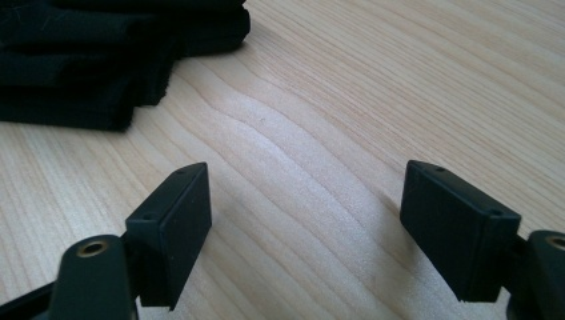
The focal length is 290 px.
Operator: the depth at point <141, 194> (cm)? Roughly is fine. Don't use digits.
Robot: eleven centimetres
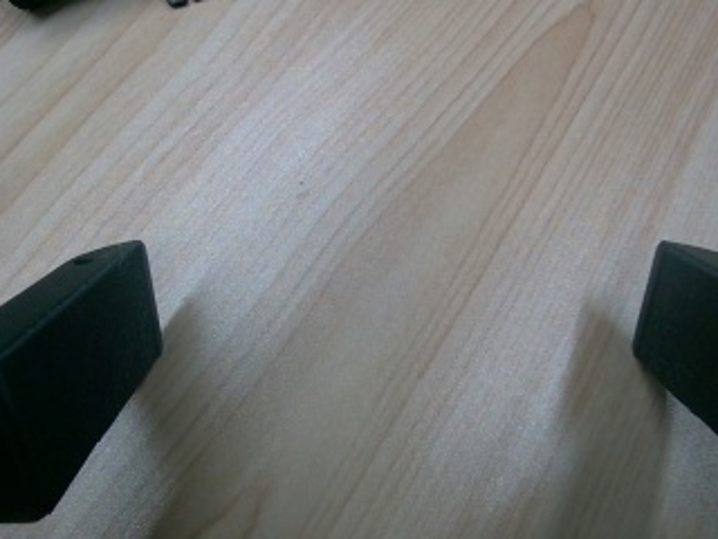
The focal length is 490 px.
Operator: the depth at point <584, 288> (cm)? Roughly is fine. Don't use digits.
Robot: ten centimetres
